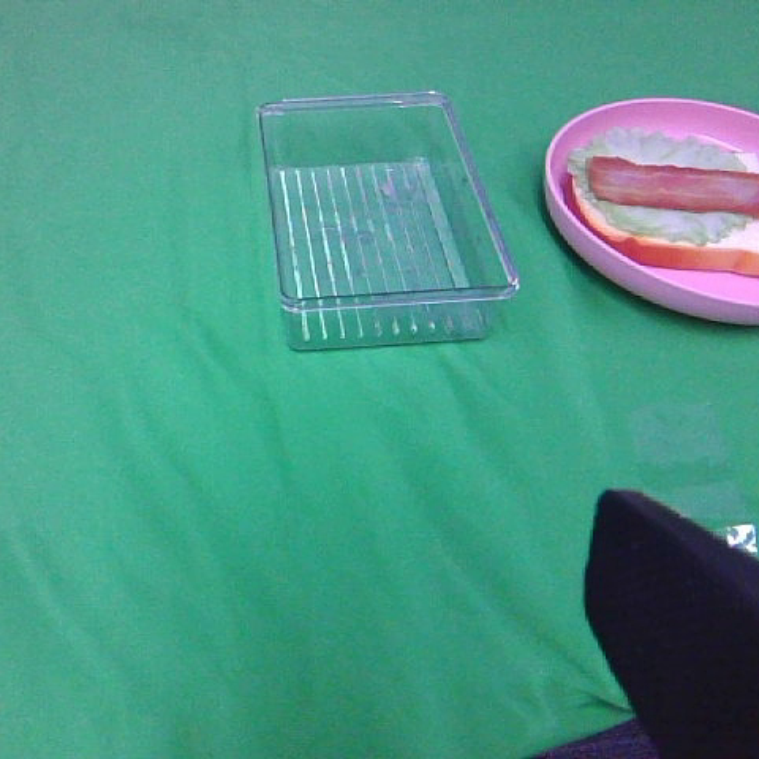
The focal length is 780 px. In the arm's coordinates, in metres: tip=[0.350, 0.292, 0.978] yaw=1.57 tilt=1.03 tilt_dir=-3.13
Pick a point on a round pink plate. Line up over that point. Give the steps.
Round pink plate: at (721, 296)
Where the gripper would land: below the image
Error right in the image ≈ 0.260 m
Error up in the image ≈ 0.251 m
Image right, in the arm's axes = (cos(yaw), sin(yaw)) = (cos(1.57), sin(1.57)) = (0.001, 1.000)
Image up, in the arm's axes = (-sin(yaw), cos(yaw)) = (-1.000, 0.001)
Move = error right * image right + error up * image up = 0.260 * (0.001, 1.000) + 0.251 * (-1.000, 0.001) = (-0.251, 0.260) m
Goal = tip + move = (0.350, 0.292) + (-0.251, 0.260) = (0.099, 0.552) m
Distance to move = sqrt((-0.251)^2 + 0.260^2) = 0.361 m
Lined up before the move (within 0.02 m)? 0.361 >= 0.02, so no
